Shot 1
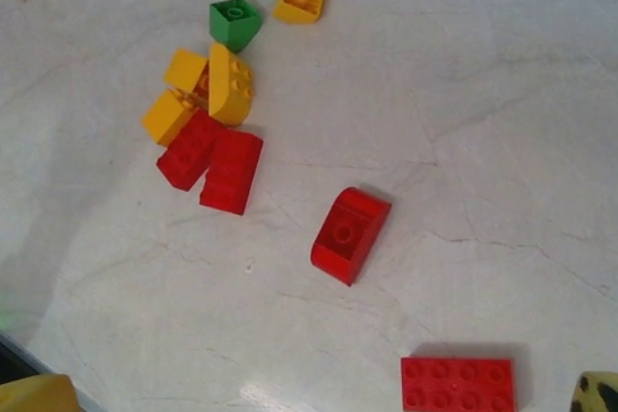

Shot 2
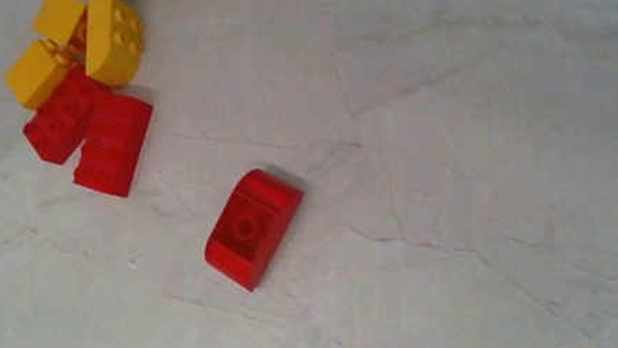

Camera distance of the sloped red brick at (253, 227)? 0.301 m
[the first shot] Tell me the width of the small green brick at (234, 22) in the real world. 0.044 m
